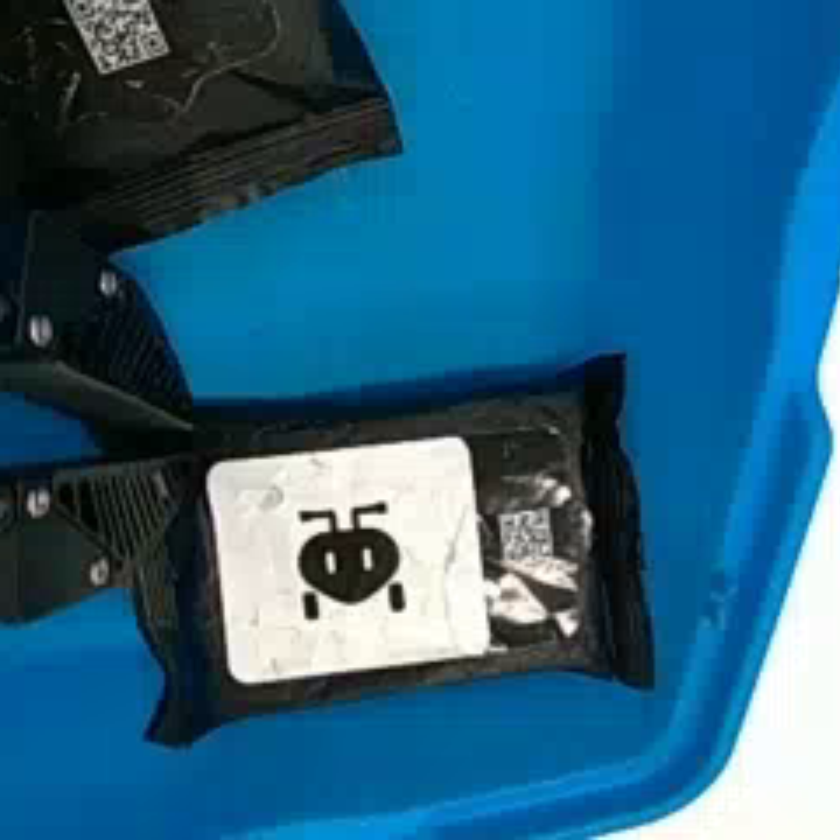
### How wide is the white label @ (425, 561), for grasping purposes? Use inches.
2.5 inches

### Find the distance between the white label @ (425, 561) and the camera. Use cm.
18.9 centimeters

